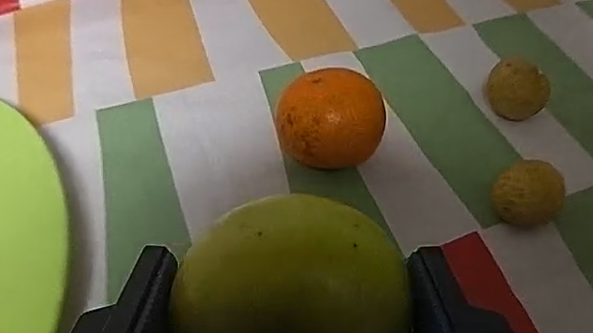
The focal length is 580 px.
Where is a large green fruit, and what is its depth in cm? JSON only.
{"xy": [291, 310], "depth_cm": 9.3}
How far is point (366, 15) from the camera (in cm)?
30.3
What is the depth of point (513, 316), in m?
0.177
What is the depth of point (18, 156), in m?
0.211
